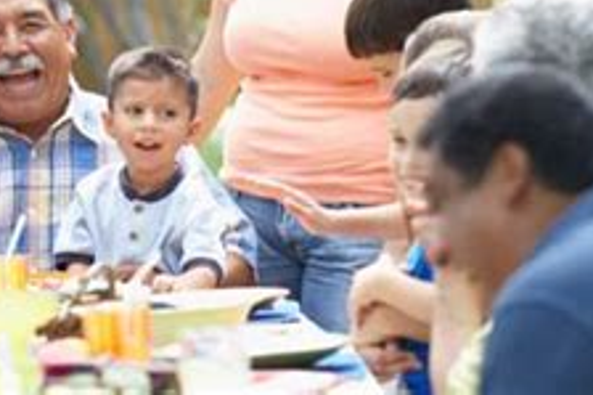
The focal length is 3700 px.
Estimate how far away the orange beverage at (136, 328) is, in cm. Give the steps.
Edges: (134, 303), (133, 361)
Actual size ≈ 8.3 cm
Size in the image = √((134 − 133)² + (361 − 303)²) = 58 px
Depth = focal length × actual size ÷ size in the image = 3700 × 8.3 ÷ 58 = 529.5 cm
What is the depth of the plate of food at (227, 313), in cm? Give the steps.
Edges: (152, 308), (287, 294)
Actual size ≈ 21.4 cm
Size in the image = √((287 − 152)² + (308 − 294)²) = 136 px
Depth = focal length × actual size ÷ size in the image = 3700 × 21.4 ÷ 136 = 582.2 cm
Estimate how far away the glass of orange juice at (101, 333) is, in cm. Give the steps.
Edges: (96, 304), (102, 355)
Actual size ≈ 7.2 cm
Size in the image = √((102 − 96)² + (355 − 304)²) = 51 px
Depth = focal length × actual size ÷ size in the image = 3700 × 7.2 ÷ 51 = 522.4 cm
